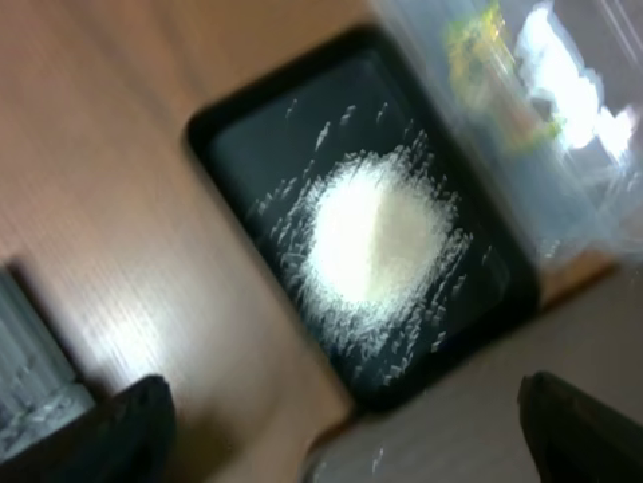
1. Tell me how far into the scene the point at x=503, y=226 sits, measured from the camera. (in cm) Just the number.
37.5
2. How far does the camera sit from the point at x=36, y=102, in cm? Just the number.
34.1
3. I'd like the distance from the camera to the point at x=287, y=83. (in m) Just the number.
0.360
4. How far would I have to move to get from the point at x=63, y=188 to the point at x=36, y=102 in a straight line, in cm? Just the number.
6.8
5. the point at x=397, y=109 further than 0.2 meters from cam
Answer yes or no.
yes
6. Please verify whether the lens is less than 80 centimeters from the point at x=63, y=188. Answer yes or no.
yes
